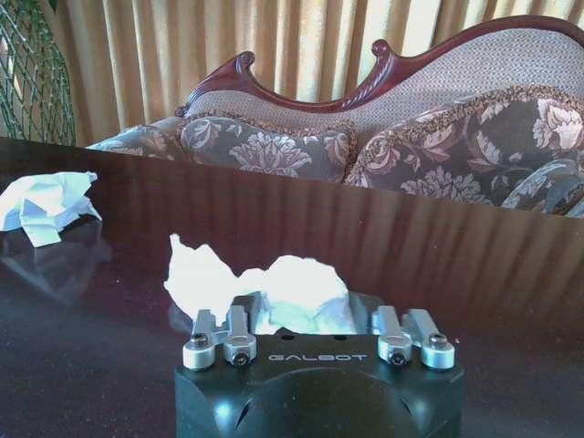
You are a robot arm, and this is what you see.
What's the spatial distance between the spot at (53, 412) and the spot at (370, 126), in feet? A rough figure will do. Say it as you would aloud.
Five feet.
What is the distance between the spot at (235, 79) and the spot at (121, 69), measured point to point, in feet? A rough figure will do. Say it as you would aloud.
Four feet.
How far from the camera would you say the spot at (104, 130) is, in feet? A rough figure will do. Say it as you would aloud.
Eight feet.
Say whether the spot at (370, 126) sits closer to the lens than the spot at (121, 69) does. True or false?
True.
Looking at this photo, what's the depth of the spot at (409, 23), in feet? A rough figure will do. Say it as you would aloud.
Six feet.
